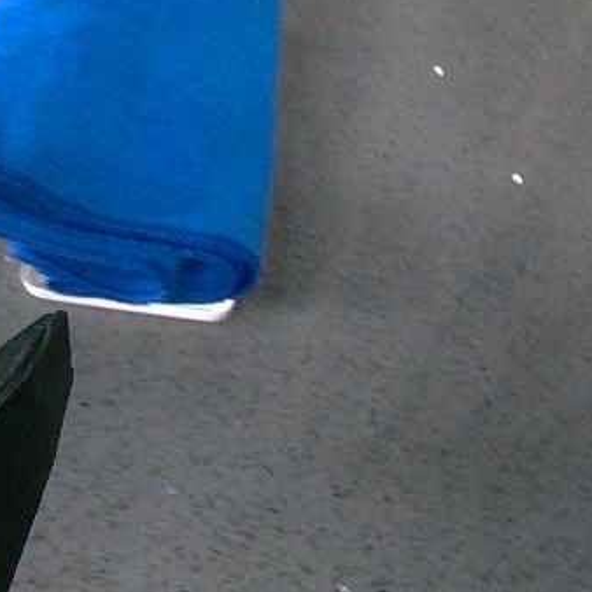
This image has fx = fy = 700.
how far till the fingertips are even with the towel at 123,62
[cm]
20.0 cm
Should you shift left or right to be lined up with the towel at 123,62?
left
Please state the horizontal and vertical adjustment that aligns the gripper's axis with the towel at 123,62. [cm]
7.6 cm left, then 2.7 cm down
